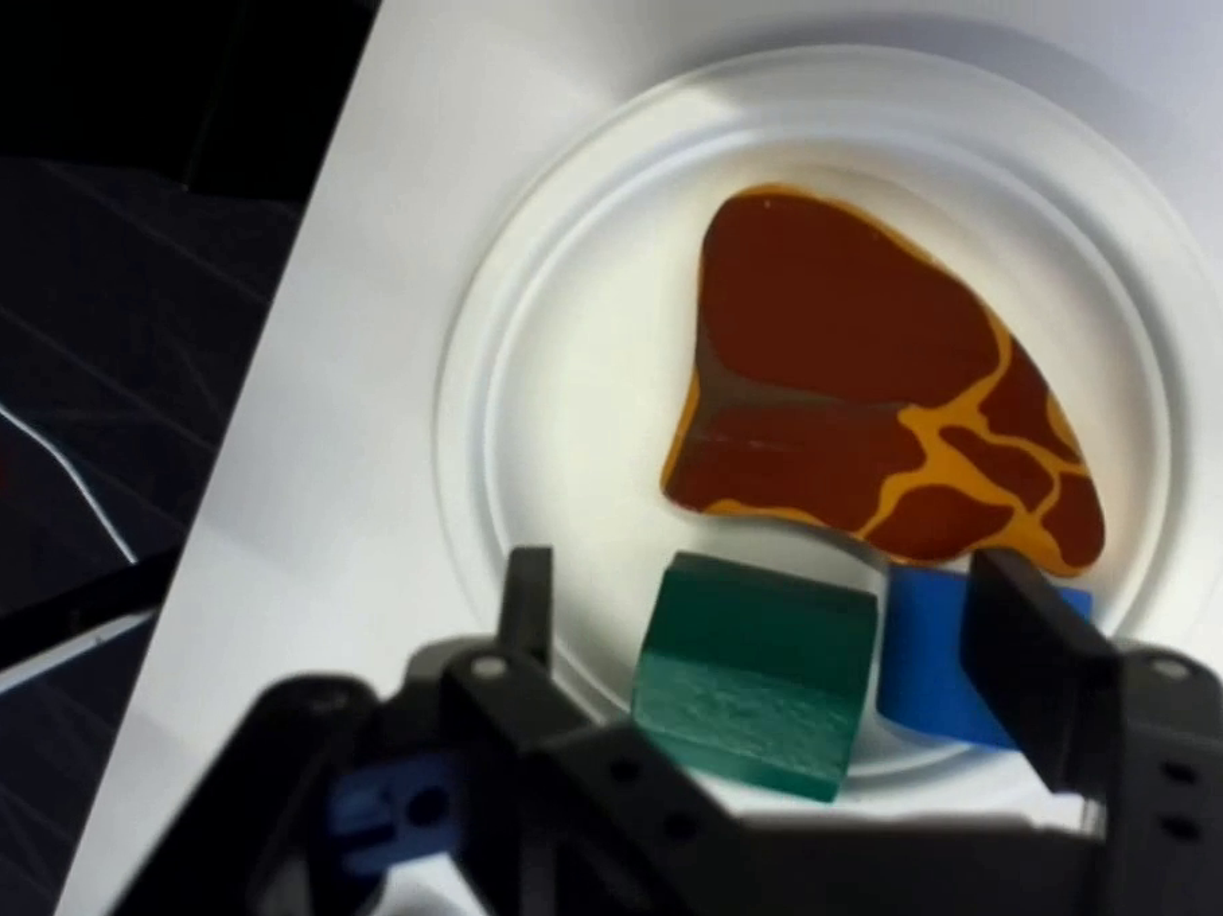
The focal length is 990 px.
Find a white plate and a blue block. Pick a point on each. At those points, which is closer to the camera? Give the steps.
White plate: at (581, 336), depth ≈ 20.2 cm
Blue block: at (924, 658), depth ≈ 18.2 cm
Depths: 18.2 < 20.2
Answer: blue block
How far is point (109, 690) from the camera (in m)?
1.24
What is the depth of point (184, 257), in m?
1.06
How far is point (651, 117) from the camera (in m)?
0.18
